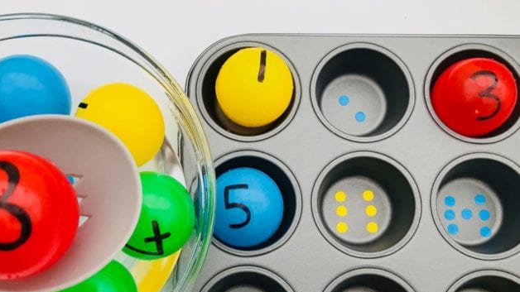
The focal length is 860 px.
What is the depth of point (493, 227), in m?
0.545
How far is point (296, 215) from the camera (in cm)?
50.6
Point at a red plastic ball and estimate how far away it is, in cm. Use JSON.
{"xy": [8, 215], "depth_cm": 38.1}
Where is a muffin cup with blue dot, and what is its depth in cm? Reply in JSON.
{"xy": [362, 92], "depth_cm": 55.0}
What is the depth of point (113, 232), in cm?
43.1
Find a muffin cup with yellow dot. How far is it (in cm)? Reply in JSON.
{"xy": [366, 204], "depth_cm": 54.5}
